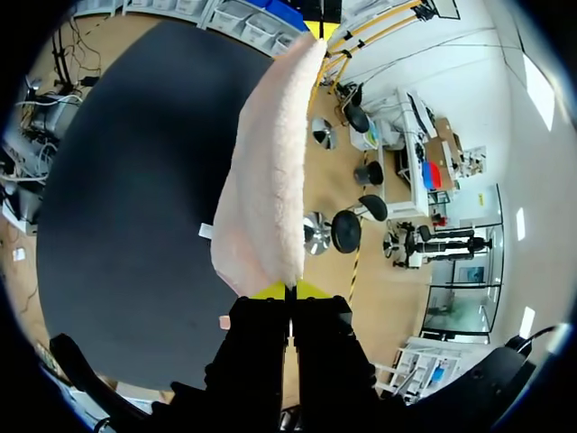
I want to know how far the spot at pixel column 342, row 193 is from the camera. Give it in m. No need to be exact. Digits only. 1.8
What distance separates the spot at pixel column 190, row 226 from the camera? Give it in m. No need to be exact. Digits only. 0.4
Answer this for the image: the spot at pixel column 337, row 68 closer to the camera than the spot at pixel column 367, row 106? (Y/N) Y
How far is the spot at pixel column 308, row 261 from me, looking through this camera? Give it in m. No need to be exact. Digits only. 1.5
